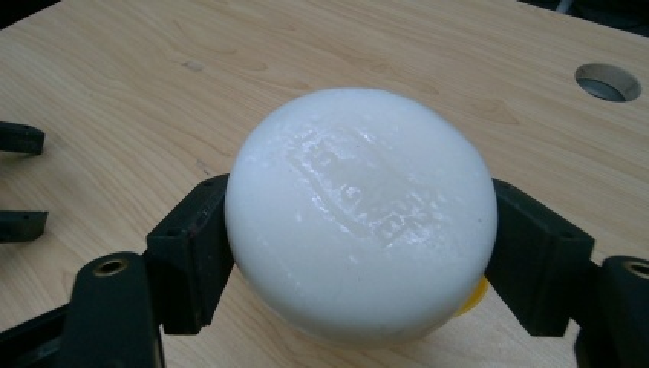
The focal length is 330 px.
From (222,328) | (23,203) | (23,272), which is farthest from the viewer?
(23,203)

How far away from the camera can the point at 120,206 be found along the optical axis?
0.234 meters

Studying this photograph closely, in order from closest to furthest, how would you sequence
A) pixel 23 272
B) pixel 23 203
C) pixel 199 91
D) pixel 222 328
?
pixel 222 328, pixel 23 272, pixel 23 203, pixel 199 91

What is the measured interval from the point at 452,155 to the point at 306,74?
24.6 cm

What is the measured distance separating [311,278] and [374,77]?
260 millimetres

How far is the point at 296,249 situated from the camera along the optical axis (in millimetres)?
70

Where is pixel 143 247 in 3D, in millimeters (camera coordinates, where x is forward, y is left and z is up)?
(216, 118, -42)

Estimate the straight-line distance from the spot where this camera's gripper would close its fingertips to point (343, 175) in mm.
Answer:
38

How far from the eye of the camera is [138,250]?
0.707 ft

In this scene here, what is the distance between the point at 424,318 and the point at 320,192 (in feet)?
0.112

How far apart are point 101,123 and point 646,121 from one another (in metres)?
0.441

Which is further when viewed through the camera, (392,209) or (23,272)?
(23,272)

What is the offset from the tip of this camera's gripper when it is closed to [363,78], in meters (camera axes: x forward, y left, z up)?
(0.184, -0.026, 0.100)

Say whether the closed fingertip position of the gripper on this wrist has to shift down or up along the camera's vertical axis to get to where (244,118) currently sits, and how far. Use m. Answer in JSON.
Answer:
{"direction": "up", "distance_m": 0.060}

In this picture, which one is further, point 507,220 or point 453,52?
point 453,52

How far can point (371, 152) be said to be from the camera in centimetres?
7.8

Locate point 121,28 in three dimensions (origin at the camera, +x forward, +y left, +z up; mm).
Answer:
(357, 219, 168)

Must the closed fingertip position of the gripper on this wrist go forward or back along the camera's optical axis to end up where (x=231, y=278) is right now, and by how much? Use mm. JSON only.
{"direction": "forward", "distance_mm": 90}

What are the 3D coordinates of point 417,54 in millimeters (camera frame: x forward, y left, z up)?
(312, -88, 122)

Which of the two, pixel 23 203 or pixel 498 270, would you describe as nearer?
pixel 498 270

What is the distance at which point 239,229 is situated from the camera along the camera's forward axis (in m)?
0.076

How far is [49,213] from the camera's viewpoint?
0.234 meters

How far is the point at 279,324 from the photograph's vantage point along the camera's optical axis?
0.187 m

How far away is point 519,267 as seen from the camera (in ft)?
0.252

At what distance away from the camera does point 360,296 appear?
67 mm

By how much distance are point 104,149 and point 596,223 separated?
35.9cm

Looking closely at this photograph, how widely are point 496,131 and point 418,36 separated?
132 millimetres
